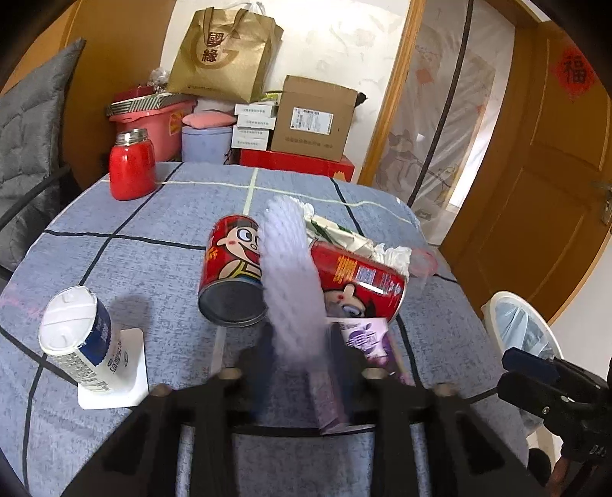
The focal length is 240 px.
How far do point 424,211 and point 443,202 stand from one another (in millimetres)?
149

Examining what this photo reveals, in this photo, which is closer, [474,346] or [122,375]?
[122,375]

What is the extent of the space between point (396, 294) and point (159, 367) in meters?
0.181

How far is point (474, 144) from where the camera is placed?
39.41 inches

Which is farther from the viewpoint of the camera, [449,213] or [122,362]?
[449,213]

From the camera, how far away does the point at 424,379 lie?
0.530ft

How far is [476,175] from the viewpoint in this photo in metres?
1.116

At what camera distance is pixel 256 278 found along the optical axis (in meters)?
0.149

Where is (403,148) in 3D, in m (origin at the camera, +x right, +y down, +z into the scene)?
(0.547, -0.652, 1.086)

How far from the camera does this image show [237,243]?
16.6 cm

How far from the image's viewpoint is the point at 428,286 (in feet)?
0.830

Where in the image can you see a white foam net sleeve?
[293,275]

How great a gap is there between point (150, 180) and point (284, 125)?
50.6cm

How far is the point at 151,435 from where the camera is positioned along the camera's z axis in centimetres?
4.3

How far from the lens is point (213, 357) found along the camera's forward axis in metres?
0.145

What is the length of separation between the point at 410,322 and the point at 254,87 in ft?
2.416

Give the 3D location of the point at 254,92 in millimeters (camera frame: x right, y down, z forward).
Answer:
(-151, -537, 563)

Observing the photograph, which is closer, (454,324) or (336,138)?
(454,324)
